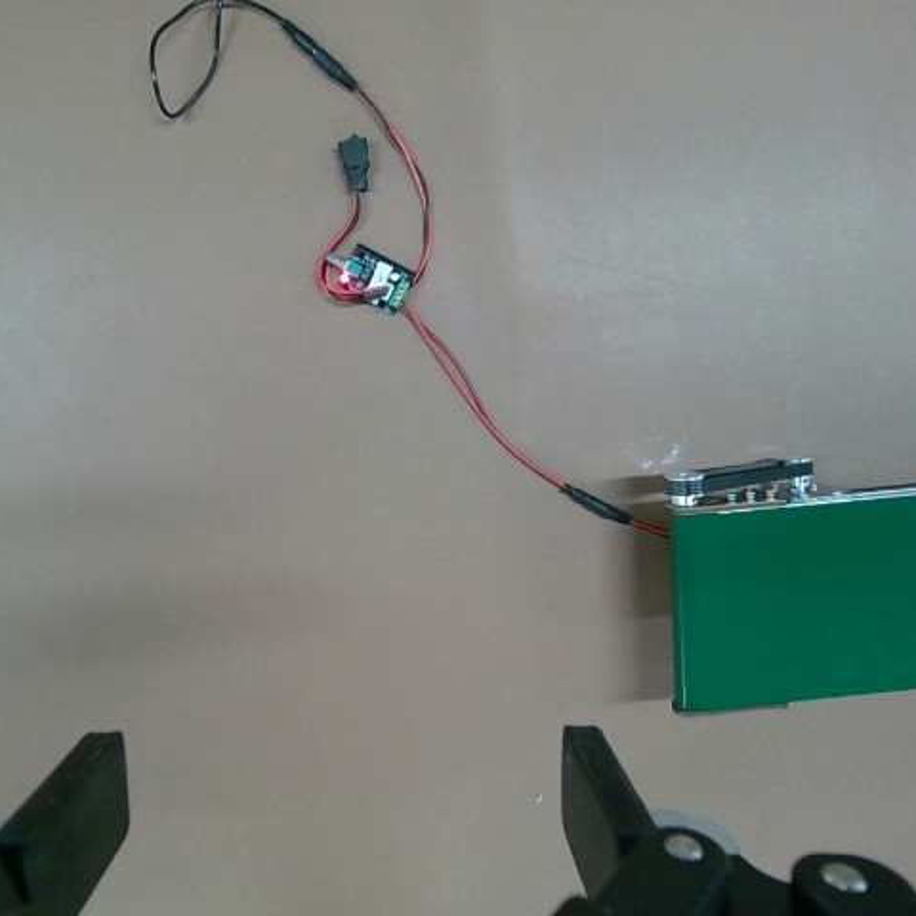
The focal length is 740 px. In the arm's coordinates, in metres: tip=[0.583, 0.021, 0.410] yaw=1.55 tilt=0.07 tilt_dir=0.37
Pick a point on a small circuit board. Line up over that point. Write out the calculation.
Small circuit board: at (371, 275)
Going straight down, the gripper lands at: (368, 466)
Error right in the picture ≈ 0.006 m
Error up in the picture ≈ 0.145 m
Picture right, in the arm's axes = (cos(yaw), sin(yaw)) = (cos(1.55), sin(1.55)) = (0.021, 1.000)
Picture up, in the arm's axes = (-sin(yaw), cos(yaw)) = (-1.000, 0.021)
Move = error right × picture right + error up × picture up = 0.006 × (0.021, 1.000) + 0.145 × (-1.000, 0.021) = (-0.145, 0.009) m
Goal = tip + move = (0.583, 0.021) + (-0.145, 0.009) = (0.438, 0.030) m
Length of the move = √((-0.145)² + 0.009²) = 0.145 m
Lined up to begin with (within 0.02 m)? 0.145 ≥ 0.02, so no
